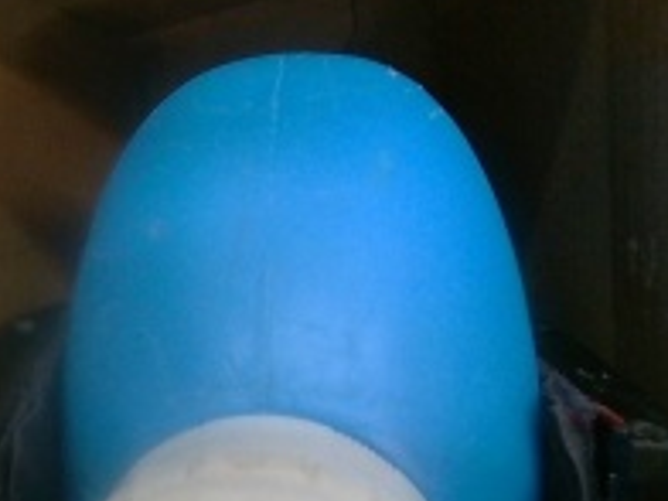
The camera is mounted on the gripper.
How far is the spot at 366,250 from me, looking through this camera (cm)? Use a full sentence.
Looking through the camera, the spot at 366,250 is about 7.9 centimeters away.
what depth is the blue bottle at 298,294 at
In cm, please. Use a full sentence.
Seen from the camera, the blue bottle at 298,294 lies at a depth of 7.5 centimeters.
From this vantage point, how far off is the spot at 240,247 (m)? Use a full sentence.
The spot at 240,247 has a depth from the camera of 0.078 meters.
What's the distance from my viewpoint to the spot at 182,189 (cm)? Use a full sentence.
Relative to the camera, the spot at 182,189 sits at a depth of 8.2 centimeters.
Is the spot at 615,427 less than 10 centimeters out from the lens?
Yes
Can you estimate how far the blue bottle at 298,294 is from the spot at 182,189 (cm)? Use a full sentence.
The estimated distance from the blue bottle at 298,294 to the spot at 182,189 is 1.9 centimeters.
